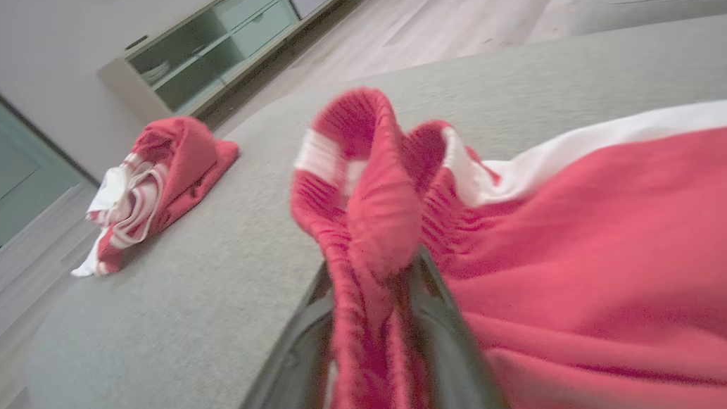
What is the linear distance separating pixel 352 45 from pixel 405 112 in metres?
1.826

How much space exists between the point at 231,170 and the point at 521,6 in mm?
1392

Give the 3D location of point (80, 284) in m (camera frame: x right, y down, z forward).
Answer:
(-0.310, 0.087, 0.375)

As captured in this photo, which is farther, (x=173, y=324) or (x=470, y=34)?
(x=470, y=34)

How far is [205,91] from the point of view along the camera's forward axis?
6.192ft

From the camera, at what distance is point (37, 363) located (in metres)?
0.316

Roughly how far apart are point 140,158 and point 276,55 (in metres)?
2.419

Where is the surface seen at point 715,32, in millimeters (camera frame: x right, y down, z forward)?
(210, -103, 197)

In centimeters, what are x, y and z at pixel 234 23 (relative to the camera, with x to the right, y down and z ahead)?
(-69.4, -97.0, 192.5)

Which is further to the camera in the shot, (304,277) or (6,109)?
(6,109)

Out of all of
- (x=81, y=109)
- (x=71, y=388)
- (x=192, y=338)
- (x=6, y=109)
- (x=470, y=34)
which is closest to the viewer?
(x=192, y=338)

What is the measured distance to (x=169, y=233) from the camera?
33.4 cm

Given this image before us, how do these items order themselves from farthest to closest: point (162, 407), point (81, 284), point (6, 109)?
point (6, 109)
point (81, 284)
point (162, 407)

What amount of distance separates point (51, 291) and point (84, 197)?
91.2 cm

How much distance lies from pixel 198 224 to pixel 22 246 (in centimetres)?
257.2

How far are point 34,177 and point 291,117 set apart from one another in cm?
246.8

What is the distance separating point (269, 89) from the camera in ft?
6.626

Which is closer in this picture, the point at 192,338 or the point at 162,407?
the point at 162,407

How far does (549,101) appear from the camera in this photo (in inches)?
8.30

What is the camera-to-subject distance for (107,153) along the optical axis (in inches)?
71.92

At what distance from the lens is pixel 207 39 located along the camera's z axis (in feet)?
6.247

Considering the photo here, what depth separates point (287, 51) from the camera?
250.2 centimetres

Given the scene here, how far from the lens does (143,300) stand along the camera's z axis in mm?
275
